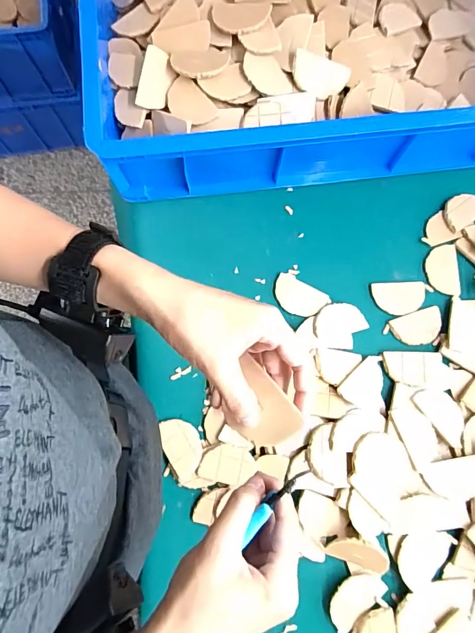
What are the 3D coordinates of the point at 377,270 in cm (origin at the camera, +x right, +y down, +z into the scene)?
(18.8, -6.2, 52.3)

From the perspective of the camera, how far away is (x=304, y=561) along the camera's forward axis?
17.64 inches

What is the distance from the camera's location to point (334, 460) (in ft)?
1.44

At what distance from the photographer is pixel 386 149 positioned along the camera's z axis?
52.2cm

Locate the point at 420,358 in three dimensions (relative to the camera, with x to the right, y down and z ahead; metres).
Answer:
(0.230, 0.053, 0.492)

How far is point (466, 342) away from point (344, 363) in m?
0.16

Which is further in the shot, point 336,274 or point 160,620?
point 336,274

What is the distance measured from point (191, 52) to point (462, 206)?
1.333 ft

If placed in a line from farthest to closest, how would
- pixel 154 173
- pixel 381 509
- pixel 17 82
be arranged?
pixel 17 82 → pixel 154 173 → pixel 381 509

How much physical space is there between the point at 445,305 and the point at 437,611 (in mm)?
353

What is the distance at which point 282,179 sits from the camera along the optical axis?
0.54 metres

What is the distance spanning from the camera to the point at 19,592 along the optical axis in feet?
0.56

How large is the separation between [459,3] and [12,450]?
0.81 meters

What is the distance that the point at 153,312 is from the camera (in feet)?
0.81

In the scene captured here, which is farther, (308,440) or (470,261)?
(470,261)

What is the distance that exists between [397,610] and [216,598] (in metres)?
0.32

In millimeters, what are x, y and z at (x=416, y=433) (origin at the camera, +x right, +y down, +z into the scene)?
(209, 137, 457)

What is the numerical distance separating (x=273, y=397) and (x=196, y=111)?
0.36 metres

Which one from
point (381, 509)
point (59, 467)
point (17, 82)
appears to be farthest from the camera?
point (17, 82)

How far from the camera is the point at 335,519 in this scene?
446mm

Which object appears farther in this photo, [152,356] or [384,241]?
[384,241]

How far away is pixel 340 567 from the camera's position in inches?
17.45

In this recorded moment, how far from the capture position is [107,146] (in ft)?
1.38
